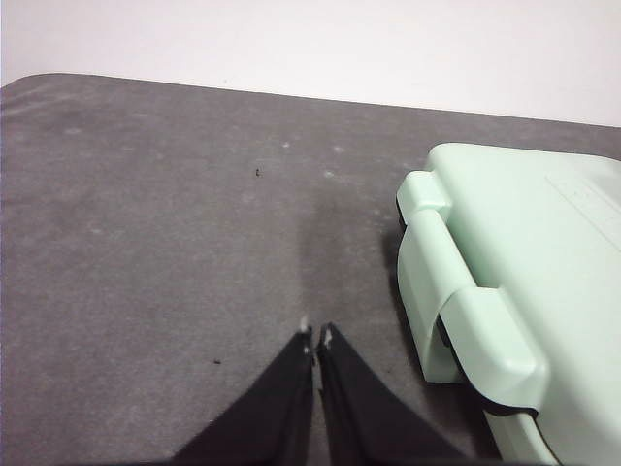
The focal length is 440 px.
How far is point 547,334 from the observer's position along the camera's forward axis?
0.180 m

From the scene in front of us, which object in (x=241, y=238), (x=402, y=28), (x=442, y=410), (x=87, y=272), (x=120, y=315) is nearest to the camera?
(x=442, y=410)

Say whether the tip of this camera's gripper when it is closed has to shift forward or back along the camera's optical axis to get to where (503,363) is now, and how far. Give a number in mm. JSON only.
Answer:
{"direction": "forward", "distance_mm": 53}

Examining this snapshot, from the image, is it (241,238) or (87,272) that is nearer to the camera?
(87,272)

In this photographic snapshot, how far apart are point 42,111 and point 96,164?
0.530ft

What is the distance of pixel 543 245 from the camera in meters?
0.230

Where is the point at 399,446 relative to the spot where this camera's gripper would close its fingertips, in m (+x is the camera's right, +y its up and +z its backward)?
(0.012, -0.003, 0.055)

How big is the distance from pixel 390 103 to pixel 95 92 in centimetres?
42.3

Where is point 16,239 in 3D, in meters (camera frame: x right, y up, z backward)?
(-0.216, -0.004, -0.318)

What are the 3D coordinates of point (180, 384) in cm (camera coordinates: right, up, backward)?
(-7.3, -8.0, -23.5)

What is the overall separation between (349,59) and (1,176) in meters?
0.466

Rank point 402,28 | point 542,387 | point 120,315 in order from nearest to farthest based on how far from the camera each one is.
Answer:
point 542,387
point 120,315
point 402,28

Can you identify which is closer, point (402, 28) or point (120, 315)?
point (120, 315)

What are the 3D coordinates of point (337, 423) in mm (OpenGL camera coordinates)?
(4, -40, -93)

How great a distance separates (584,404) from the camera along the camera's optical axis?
0.516 feet

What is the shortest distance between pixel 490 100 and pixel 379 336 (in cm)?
55.1

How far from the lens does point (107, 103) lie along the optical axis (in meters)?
0.561

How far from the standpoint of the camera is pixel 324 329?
0.267m

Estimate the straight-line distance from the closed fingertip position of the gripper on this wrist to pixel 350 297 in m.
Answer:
0.187

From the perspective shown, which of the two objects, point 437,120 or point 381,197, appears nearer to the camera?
point 381,197

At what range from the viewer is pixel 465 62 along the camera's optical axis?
66.2 cm

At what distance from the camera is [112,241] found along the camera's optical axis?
0.329 meters

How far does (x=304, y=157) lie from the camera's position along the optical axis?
49.5cm

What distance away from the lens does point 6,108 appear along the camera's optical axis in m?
0.510

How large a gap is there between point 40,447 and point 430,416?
0.189 m

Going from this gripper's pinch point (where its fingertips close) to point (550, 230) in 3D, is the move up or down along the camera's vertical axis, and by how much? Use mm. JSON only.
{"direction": "up", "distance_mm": 31}

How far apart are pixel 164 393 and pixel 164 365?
0.060ft
